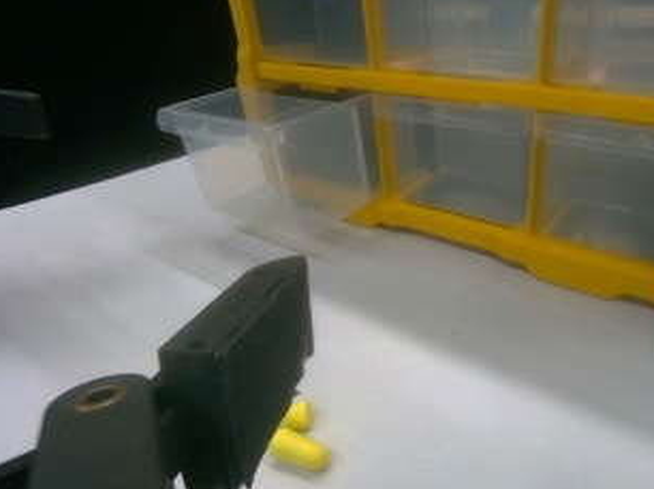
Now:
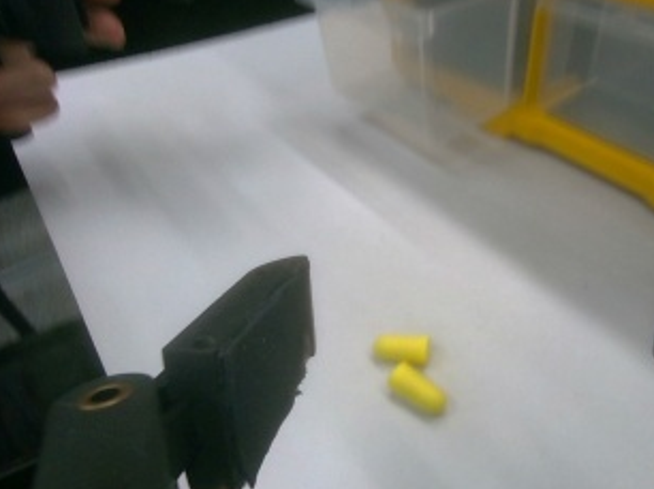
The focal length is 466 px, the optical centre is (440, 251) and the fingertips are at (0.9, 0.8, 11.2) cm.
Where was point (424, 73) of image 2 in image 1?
[283, 177]
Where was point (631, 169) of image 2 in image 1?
[480, 232]
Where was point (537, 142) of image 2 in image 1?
[401, 225]
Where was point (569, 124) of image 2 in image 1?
[422, 206]
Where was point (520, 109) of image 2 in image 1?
[380, 201]
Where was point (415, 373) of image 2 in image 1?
[297, 436]
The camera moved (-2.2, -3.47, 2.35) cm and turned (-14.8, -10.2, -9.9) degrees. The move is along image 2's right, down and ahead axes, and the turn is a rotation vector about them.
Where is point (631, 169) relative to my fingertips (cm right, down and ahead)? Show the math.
In image 1: (480, 232)
Lens distortion: small
With the camera's turn undone = (480, 232) rotated by (14.8, 10.2, 9.9) degrees = (583, 120)
Disparity in y = 120 - 169 = -49 px
Pixels from centre = 120 - 251 = -131 px
Depth = (focal length * move down - pixels from centre * move ahead) / disparity = (466 * (-3.47) - (-131) * 2.35) / (-49) = (-1617.02 - (-307.85)) / (-49) = -1309.17 / (-49) = 26.7 cm
Right of the camera = (x - centre x) * depth / focal length = (631 - 440) * 26.7 / 466 = 10.9 cm
Down from the camera = (y - centre y) * depth / focal length = (169 - 251) * 26.7 / 466 = -4.7 cm
From the fingertips = (right, down, depth) - fingertips = (10.9, -4.7, 26.7) - (0.9, 0.8, 11.2) = (10.0, -5.5, 15.5) cm
Between the fingers? no
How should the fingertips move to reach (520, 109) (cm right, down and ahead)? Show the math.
In image 1: (380, 201)
Lens distortion: small
With the camera's turn undone = (380, 201) rotated by (14.8, 10.2, 9.9) degrees = (483, 71)
Disparity in y = 71 - 109 = -38 px
Pixels from centre = 71 - 251 = -180 px
Depth = (focal length * move down - pixels from centre * move ahead) / disparity = (466 * (-3.47) - (-180) * 2.35) / (-38) = (-1617.02 - (-423)) / (-38) = -1194.02 / (-38) = 31.4 cm
Right of the camera = (x - centre x) * depth / focal length = (520 - 440) * 31.4 / 466 = 5.4 cm
Down from the camera = (y - centre y) * depth / focal length = (109 - 251) * 31.4 / 466 = -9.6 cm
From the fingertips = (right, down, depth) - fingertips = (5.4, -9.6, 31.4) - (0.9, 0.8, 11.2) = (4.5, -10.4, 20.2) cm
Between the fingers? no
